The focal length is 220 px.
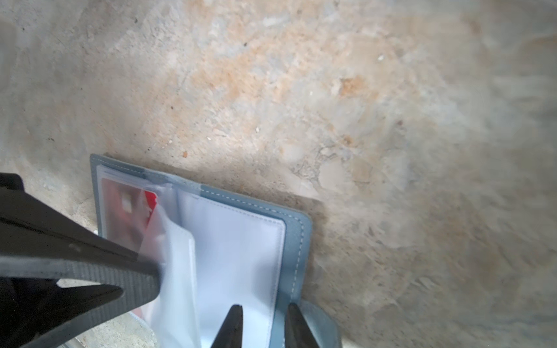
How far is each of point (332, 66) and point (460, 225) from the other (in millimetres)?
70

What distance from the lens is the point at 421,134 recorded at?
0.08m

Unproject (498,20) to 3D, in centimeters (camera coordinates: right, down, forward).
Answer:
(6.3, -4.1, 7.3)

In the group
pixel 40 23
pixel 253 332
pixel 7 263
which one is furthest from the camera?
pixel 40 23

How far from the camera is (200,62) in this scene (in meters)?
0.11

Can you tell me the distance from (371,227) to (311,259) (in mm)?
30

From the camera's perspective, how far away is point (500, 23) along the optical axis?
73 mm

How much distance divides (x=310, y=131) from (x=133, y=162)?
0.380 feet

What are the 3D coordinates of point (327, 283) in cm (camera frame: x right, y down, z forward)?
(2.2, 4.7, 9.9)

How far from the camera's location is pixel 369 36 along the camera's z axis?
0.278 feet

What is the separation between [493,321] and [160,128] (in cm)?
16.7

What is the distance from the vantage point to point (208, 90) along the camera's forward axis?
11.1 cm

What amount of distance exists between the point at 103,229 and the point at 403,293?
189 millimetres

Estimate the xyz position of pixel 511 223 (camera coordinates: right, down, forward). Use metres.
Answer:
(0.074, 0.015, 0.076)

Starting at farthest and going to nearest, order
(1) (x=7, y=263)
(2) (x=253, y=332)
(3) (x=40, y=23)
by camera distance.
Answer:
(3) (x=40, y=23) → (2) (x=253, y=332) → (1) (x=7, y=263)

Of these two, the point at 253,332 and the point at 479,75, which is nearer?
the point at 479,75

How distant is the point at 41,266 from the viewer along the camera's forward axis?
73mm

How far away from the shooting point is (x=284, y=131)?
0.324ft

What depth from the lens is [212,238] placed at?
0.11 meters

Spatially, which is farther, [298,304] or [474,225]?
[298,304]

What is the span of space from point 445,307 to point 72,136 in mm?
243

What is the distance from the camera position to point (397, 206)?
8.6cm

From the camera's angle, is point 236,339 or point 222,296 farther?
point 222,296
